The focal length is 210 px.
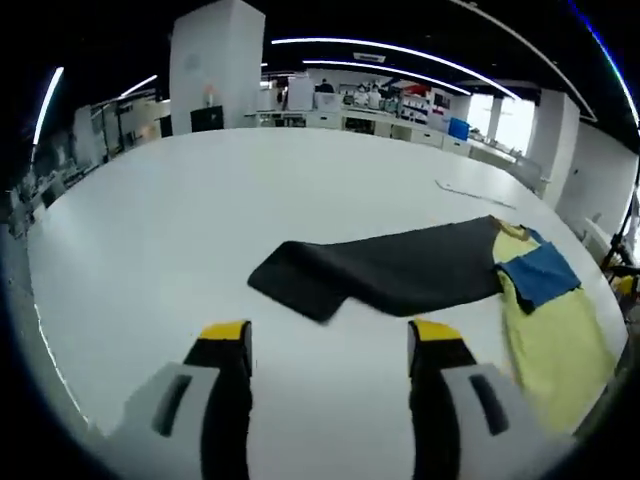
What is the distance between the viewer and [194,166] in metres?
0.502

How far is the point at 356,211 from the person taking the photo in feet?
1.083

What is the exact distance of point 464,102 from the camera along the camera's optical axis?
165.62 inches

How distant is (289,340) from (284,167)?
1.369ft

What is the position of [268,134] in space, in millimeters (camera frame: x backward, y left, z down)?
(-837, 266, -453)

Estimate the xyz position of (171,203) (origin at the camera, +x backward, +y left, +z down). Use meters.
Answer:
(-0.331, 0.312, -0.065)

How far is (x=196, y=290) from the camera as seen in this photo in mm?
188

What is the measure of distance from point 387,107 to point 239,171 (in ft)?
18.320

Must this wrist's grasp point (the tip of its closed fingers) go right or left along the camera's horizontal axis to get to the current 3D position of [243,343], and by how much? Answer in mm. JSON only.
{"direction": "left", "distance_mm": 35}

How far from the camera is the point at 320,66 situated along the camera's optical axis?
4.507 meters

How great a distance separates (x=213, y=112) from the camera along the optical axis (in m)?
1.813

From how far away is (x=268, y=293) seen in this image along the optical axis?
0.636 feet

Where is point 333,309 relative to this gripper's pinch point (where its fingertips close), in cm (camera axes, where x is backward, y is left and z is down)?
(-5.9, -0.7, 1.6)

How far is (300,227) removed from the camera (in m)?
0.286

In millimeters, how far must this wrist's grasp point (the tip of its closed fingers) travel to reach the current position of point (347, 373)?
59

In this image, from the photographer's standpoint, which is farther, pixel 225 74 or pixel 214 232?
pixel 225 74

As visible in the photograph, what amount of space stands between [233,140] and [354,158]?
526 millimetres

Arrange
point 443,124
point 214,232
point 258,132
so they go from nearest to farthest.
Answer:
point 214,232
point 258,132
point 443,124

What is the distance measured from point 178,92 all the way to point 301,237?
306.5cm

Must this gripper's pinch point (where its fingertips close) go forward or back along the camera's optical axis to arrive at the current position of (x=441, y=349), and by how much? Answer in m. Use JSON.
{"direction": "back", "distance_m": 0.052}

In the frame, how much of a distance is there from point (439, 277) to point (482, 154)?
294.9cm

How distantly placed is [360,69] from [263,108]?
4.276m

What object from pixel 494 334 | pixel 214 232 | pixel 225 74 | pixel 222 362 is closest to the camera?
pixel 222 362

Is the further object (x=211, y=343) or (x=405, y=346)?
(x=405, y=346)

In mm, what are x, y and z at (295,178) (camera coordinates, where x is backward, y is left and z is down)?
(-429, 69, -121)

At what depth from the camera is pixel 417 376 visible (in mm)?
70
